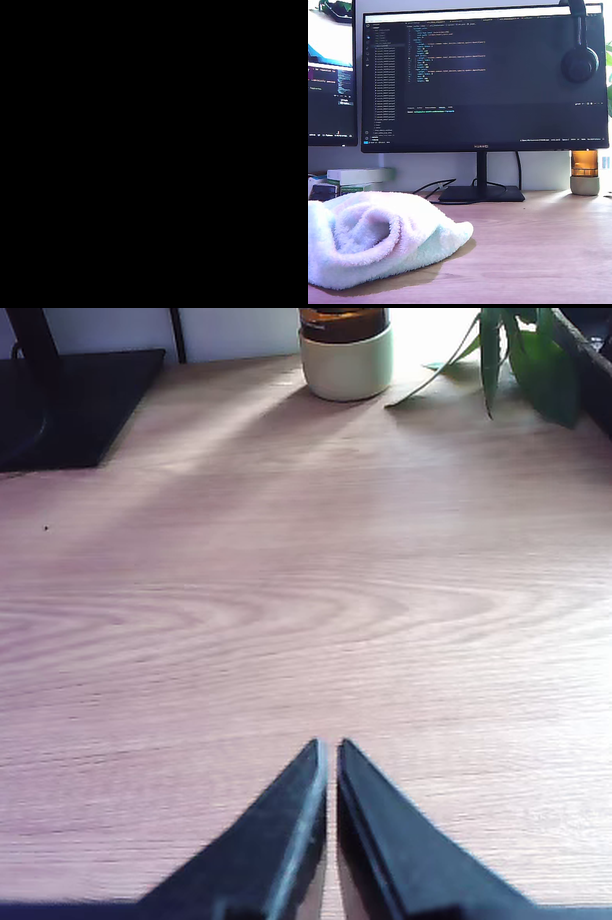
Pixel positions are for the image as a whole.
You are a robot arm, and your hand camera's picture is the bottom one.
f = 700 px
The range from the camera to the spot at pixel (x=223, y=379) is 542 millimeters.
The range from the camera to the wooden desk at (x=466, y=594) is 323 millimeters.
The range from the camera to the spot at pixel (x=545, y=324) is 432 millimeters.
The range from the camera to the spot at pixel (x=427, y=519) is 372 millimeters.
